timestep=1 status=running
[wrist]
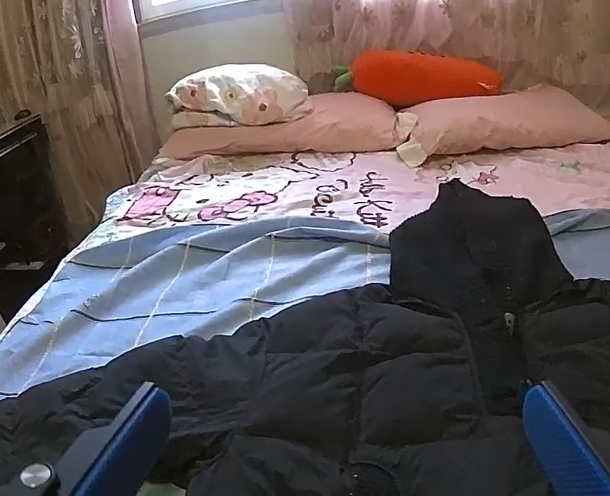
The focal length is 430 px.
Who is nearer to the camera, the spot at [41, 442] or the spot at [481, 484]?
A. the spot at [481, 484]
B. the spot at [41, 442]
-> A.
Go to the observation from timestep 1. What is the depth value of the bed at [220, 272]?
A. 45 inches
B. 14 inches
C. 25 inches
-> C.
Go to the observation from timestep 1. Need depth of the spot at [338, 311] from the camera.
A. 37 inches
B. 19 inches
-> B.
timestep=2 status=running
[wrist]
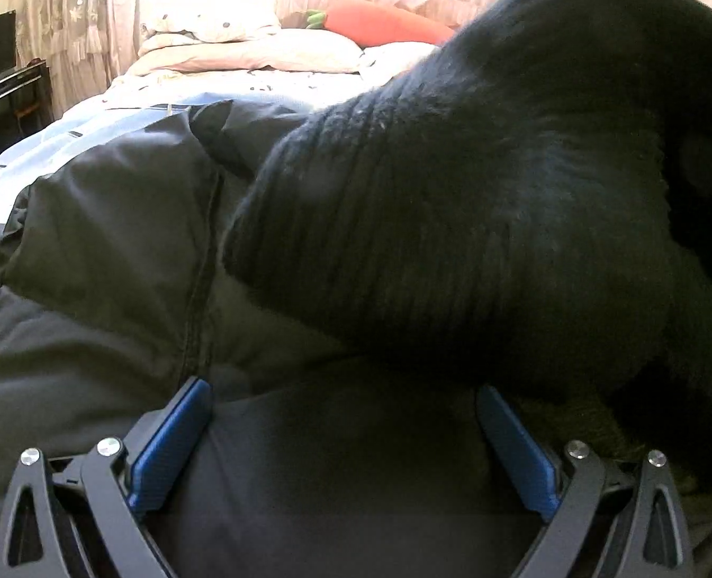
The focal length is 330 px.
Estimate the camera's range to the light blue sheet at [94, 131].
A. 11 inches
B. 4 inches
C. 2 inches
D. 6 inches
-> A.
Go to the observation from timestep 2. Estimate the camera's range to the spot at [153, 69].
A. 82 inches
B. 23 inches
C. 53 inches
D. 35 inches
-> B.
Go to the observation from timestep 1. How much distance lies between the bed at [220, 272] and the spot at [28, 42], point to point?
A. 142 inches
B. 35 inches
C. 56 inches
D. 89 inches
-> C.
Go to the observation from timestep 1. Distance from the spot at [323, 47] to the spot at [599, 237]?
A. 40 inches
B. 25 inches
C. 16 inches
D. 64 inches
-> A.
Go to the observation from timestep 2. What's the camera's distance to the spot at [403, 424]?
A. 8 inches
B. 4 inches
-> B.
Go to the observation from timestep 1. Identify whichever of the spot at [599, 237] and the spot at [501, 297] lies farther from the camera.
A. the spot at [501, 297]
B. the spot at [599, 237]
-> B.
